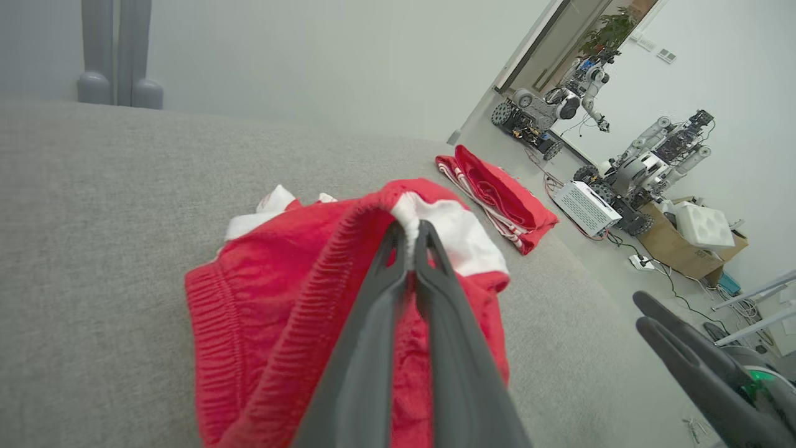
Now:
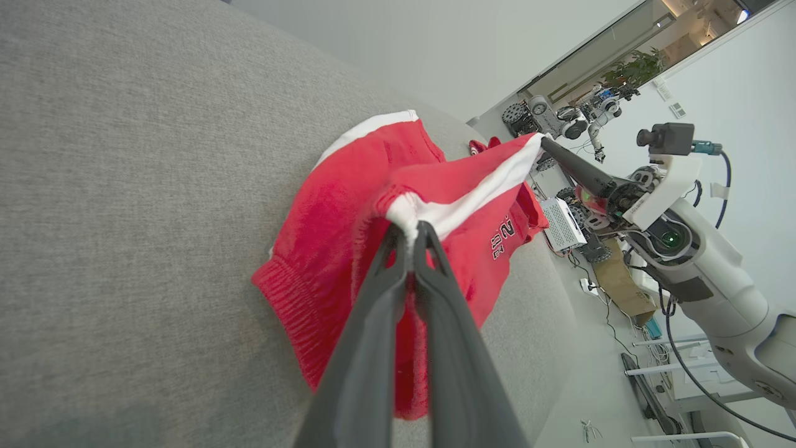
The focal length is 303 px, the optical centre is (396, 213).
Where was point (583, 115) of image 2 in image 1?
[571, 92]
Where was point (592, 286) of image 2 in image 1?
[644, 261]
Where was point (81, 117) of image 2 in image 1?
out of view
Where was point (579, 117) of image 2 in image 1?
[569, 95]
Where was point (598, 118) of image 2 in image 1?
[588, 90]
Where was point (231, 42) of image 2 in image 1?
[92, 143]
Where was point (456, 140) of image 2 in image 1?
[419, 161]
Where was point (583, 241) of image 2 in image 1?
[617, 217]
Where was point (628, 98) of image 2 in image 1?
[611, 61]
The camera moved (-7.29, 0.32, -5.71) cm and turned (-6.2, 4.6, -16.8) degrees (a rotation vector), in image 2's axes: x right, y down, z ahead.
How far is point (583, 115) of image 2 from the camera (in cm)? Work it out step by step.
In image 1: (571, 92)
Lens distortion: small
Corrected for the turn = (571, 92) rotated by (6.2, -4.6, 16.8) degrees = (578, 113)
Parallax in x = 578 - 583 = -5 px, too small to triangulate
Estimated depth: about 281.4 cm
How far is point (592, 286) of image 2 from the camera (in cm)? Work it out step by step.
In image 1: (644, 261)
Lens distortion: small
Corrected for the turn = (644, 261) rotated by (6.2, -4.6, 16.8) degrees = (584, 287)
Parallax in x = 584 - 592 = -8 px, too small to triangulate
Estimated depth: about 207.7 cm
